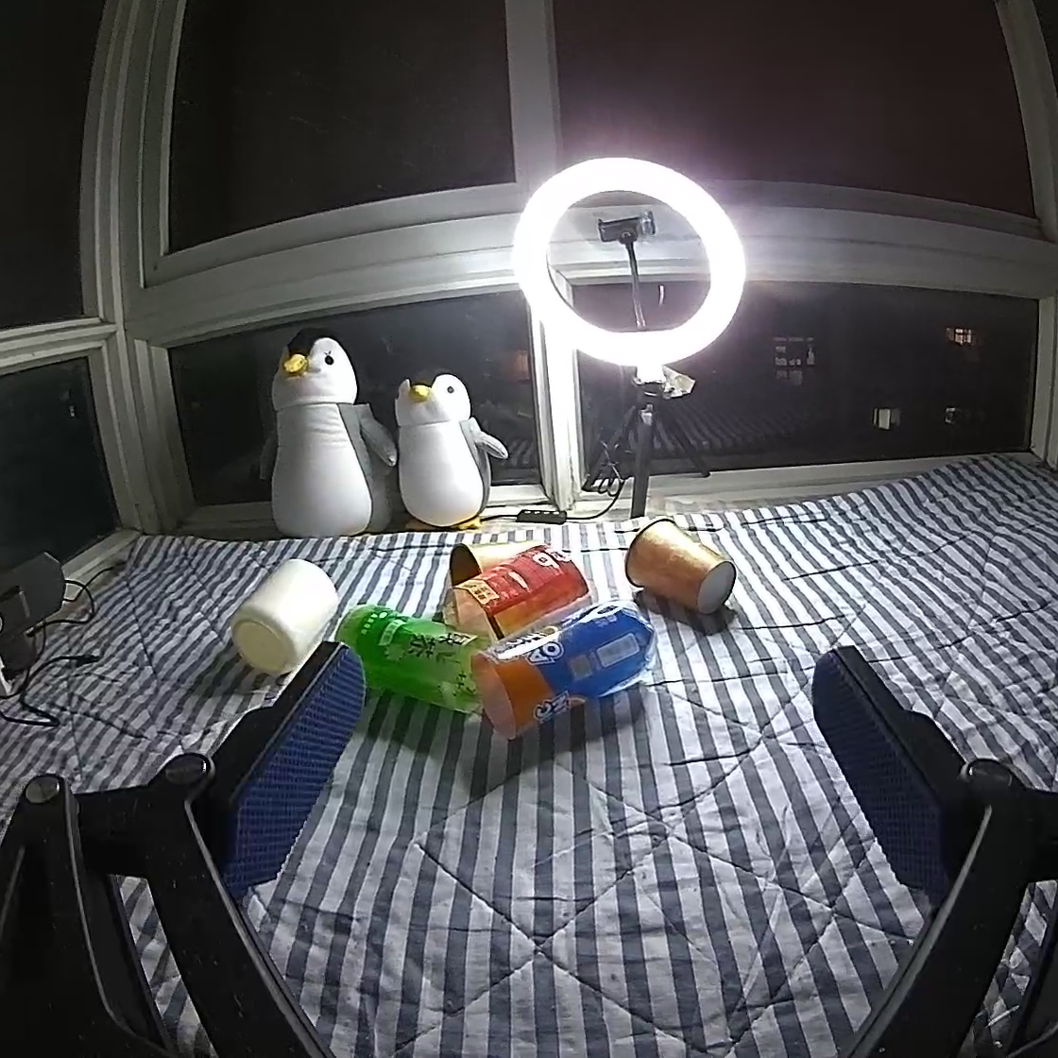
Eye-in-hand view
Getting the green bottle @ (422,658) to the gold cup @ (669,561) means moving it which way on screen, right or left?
right

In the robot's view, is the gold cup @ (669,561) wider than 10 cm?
no

